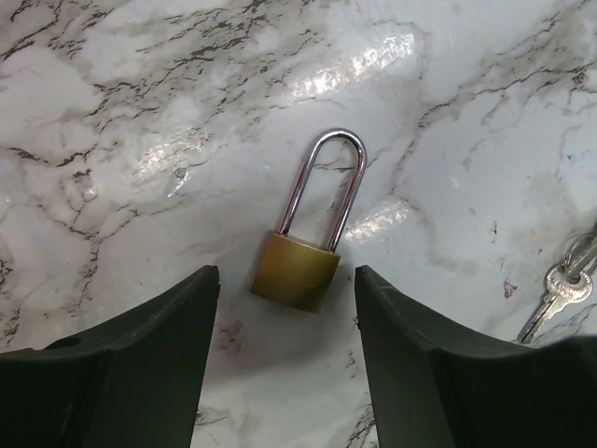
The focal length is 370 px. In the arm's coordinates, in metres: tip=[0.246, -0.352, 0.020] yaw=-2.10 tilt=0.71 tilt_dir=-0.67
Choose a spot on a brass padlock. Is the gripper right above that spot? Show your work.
Brass padlock: pixel (295, 273)
Where the gripper would land: (285, 274)
Offset right in the image ≈ 0.004 m
Offset up in the image ≈ 0.001 m
Image right, in the arm's axes = (cos(yaw), sin(yaw)) = (cos(-2.10), sin(-2.10)) = (-0.505, -0.863)
Image up, in the arm's axes = (-sin(yaw), cos(yaw)) = (0.863, -0.505)
Move = offset right · image right + offset up · image up = 0.004 · (-0.505, -0.863) + 0.001 · (0.863, -0.505) = (-0.001, -0.004) m
Goal = tip + move = (0.246, -0.352) + (-0.001, -0.004) = (0.245, -0.356) m
Length of the move = √((-0.001)² + (-0.004)²) = 0.004 m
Lined up (within 0.02 m)? 0.004 < 0.02, so yes
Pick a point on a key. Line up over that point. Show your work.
Key: pixel (562, 293)
Where the gripper would land: (285, 274)
Offset right in the image ≈ 0.132 m
Offset up in the image ≈ -0.016 m
Image right, in the arm's axes = (cos(yaw), sin(yaw)) = (cos(-2.10), sin(-2.10)) = (-0.505, -0.863)
Image up, in the arm's axes = (-sin(yaw), cos(yaw)) = (0.863, -0.505)
Move = offset right · image right + offset up · image up = 0.132 · (-0.505, -0.863) + (-0.016) · (0.863, -0.505) = (-0.080, -0.106) m
Goal = tip + move = (0.246, -0.352) + (-0.080, -0.106) = (0.166, -0.458) m
Length of the move = √((-0.080)² + (-0.106)²) = 0.133 m
Lined up to begin with (within 0.02 m)? 0.133 ≥ 0.02, so no
